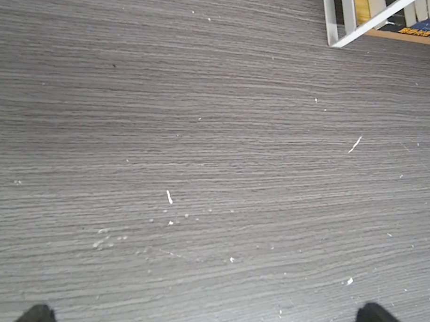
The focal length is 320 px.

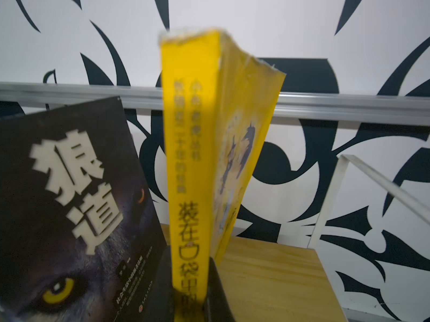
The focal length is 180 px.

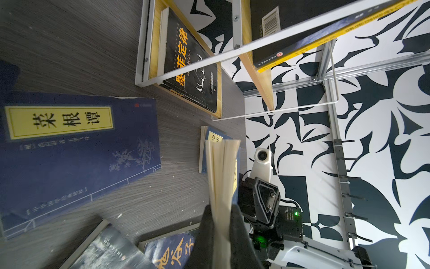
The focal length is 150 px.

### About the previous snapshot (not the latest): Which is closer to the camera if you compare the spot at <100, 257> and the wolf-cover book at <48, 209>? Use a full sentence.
Depth-wise, of the spot at <100, 257> and the wolf-cover book at <48, 209>, the nearer is the wolf-cover book at <48, 209>.

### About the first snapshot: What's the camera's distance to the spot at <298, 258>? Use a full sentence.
Relative to the camera, the spot at <298, 258> sits at a depth of 27.0 cm.

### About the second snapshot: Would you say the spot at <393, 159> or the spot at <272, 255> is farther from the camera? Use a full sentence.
Of the spot at <393, 159> and the spot at <272, 255>, the more distant from the viewpoint is the spot at <393, 159>.

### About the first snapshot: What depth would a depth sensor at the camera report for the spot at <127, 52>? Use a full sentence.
Judging by eye, the spot at <127, 52> is 23.7 cm from the camera.

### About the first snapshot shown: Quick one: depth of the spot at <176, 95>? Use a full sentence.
From where the picture was taken, the spot at <176, 95> is about 24.7 cm away.

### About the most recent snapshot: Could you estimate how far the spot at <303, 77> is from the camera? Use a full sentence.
The camera sees the spot at <303, 77> at a depth of 82.4 cm.

